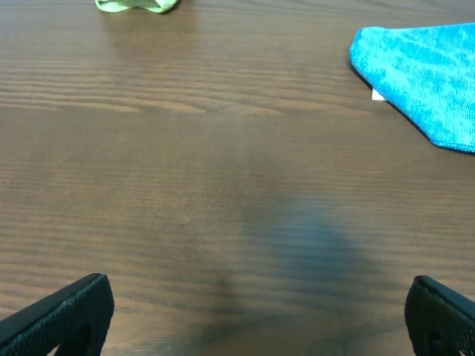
The cloth at (473, 77) is located 0.358 m from the end effector's fingertips.
